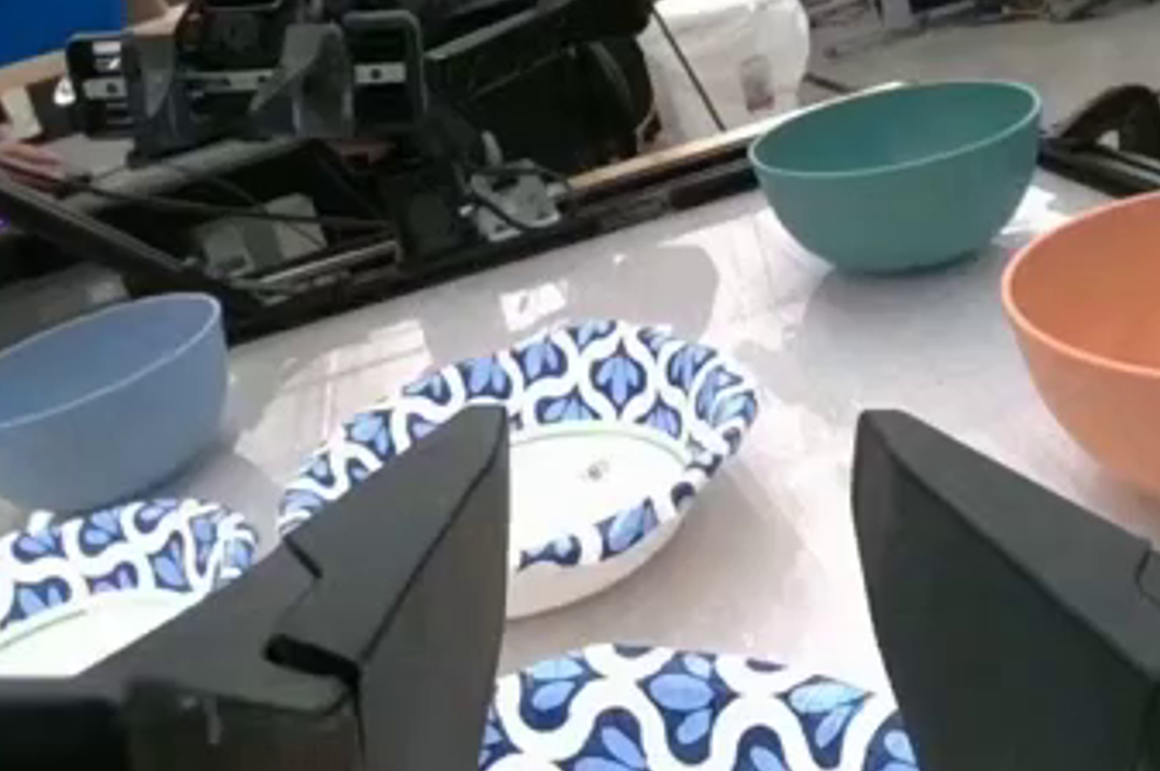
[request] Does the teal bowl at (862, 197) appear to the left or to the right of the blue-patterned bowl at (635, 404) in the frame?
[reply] right
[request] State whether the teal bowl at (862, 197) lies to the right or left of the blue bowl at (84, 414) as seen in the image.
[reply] right
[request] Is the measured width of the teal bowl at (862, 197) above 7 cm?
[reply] Yep.
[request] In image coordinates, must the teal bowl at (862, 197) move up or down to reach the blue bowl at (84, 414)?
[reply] down
